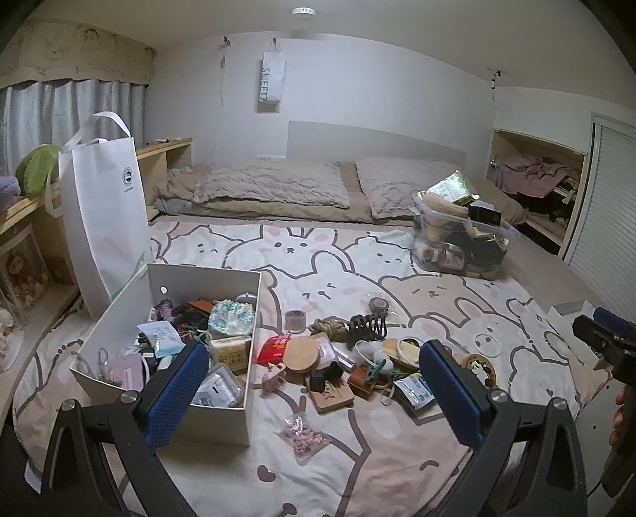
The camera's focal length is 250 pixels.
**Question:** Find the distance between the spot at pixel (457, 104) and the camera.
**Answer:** About 1.22m

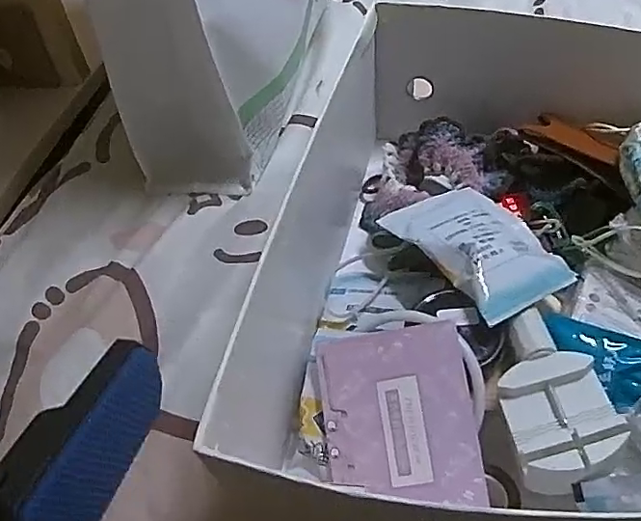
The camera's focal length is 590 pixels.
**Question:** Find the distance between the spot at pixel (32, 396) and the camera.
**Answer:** About 0.32m

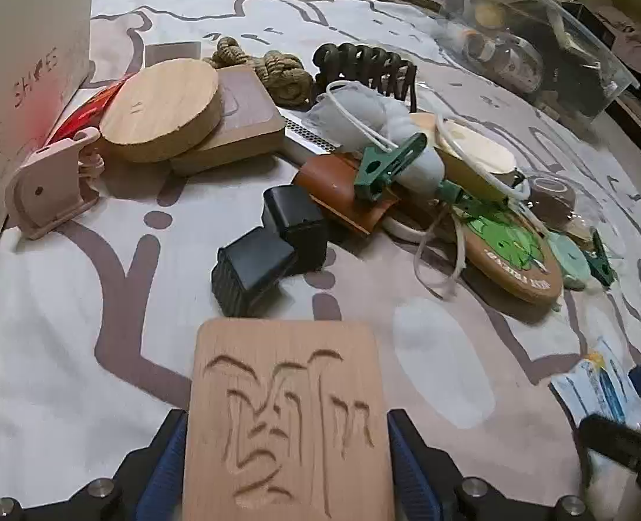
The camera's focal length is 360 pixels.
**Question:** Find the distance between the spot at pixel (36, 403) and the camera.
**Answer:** About 0.09m

